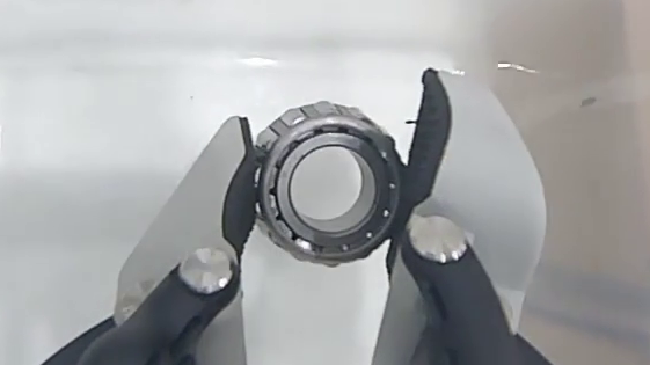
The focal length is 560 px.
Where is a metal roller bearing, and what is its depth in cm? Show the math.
Position in the image: (304, 131)
Opposite edges: (327, 102), (331, 263)
Apparent span = √((331 − 327)² + (263 − 102)²) = 161 px
Physical span ≈ 3.6 cm
Depth = focal length × physical span ÷ apparent span = 560 × 3.6 ÷ 161 = 12.5 cm
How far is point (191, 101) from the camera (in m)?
0.174
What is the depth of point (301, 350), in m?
0.172
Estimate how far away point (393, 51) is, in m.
0.185
